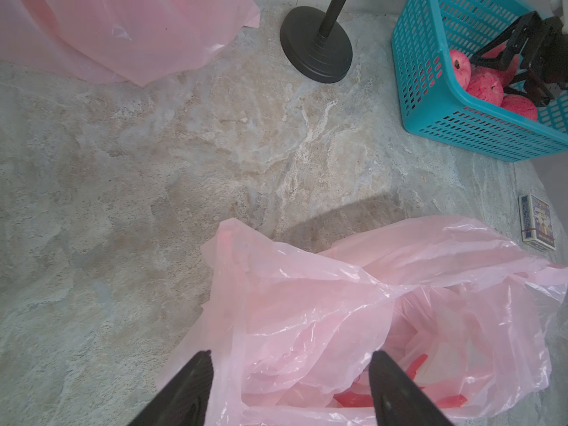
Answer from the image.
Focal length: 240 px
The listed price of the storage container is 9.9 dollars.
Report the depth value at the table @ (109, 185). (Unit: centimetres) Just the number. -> 22.5
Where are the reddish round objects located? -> They are inside the teal basket.
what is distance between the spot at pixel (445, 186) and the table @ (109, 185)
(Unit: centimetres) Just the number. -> 44.5
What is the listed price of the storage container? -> 9.9 dollars
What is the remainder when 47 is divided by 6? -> The remainder is 5.
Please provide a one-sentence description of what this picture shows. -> The picture shows an open pink plastic bag with red items inside, a teal basket of reddish round objects, a black round stand base and part of another pink bag on a mottled grey surface.
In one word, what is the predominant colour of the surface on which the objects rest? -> Grey
